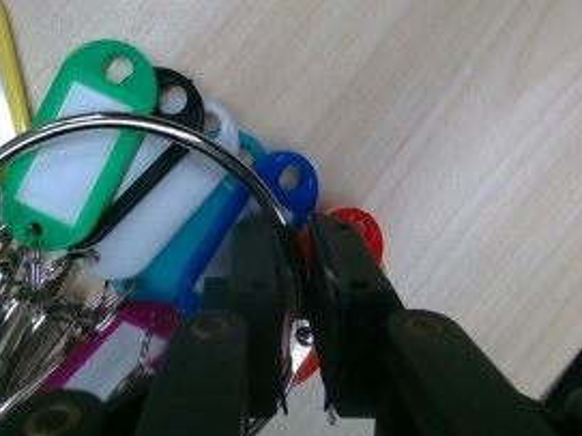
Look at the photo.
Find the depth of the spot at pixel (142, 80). 99 mm
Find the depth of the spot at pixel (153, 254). 104 mm
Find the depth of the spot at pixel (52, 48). 98 mm
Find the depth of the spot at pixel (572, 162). 138 mm
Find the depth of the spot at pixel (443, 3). 119 mm
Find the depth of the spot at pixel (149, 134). 98 mm
